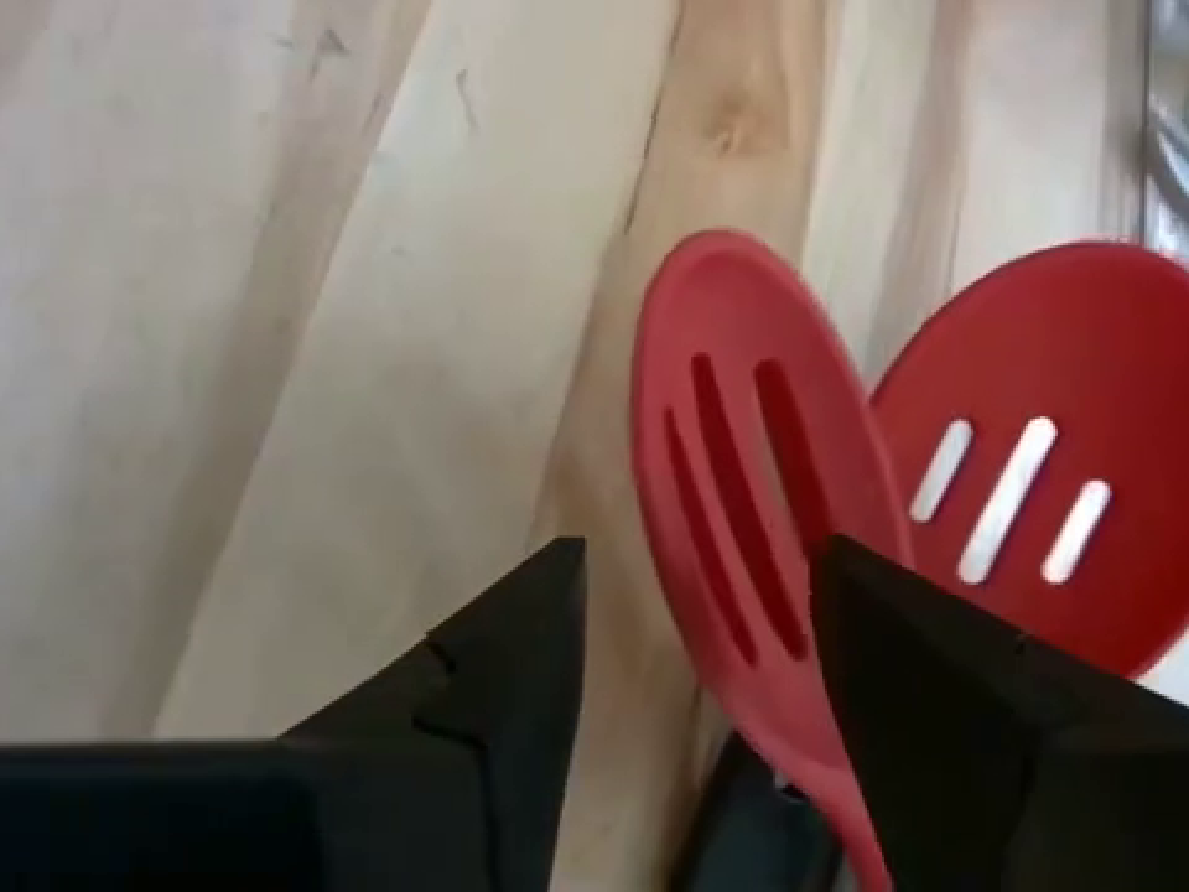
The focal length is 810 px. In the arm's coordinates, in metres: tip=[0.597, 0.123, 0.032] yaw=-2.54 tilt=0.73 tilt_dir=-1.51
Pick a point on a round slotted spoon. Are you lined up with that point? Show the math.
Round slotted spoon: pixel (1068, 472)
Going straight down, the gripper lands at: (703, 583)
Error right in the picture ≈ 0.080 m
Error up in the picture ≈ 0.024 m
Picture right, in the arm's axes = (cos(yaw), sin(yaw)) = (cos(-2.54), sin(-2.54)) = (-0.824, -0.566)
Picture up, in the arm's axes = (-sin(yaw), cos(yaw)) = (0.566, -0.824)
Move = error right × picture right + error up × picture up = 0.080 × (-0.824, -0.566) + 0.024 × (0.566, -0.824) = (-0.052, -0.065) m
Target = tip + move = (0.597, 0.123) + (-0.052, -0.065) = (0.545, 0.058) m
Length of the move = √((-0.052)² + (-0.065)²) = 0.083 m
Lined up (within 0.02 m)? 0.083 ≥ 0.02, so no
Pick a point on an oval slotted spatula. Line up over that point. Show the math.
Oval slotted spatula: pixel (736, 496)
Going straight down, the gripper lands at: (703, 583)
Error right in the picture ≈ 0.007 m
Error up in the picture ≈ 0.013 m
Picture right, in the arm's axes = (cos(yaw), sin(yaw)) = (cos(-2.54), sin(-2.54)) = (-0.824, -0.566)
Picture up, in the arm's axes = (-sin(yaw), cos(yaw)) = (0.566, -0.824)
Move = error right × picture right + error up × picture up = 0.007 × (-0.824, -0.566) + 0.013 × (0.566, -0.824) = (0.002, -0.015) m
Target = tip + move = (0.597, 0.123) + (0.002, -0.015) = (0.599, 0.108) m
Length of the move = √(0.002² + (-0.015)²) = 0.015 m
Lined up before the move (within 0.02 m)? 0.015 < 0.02, so yes
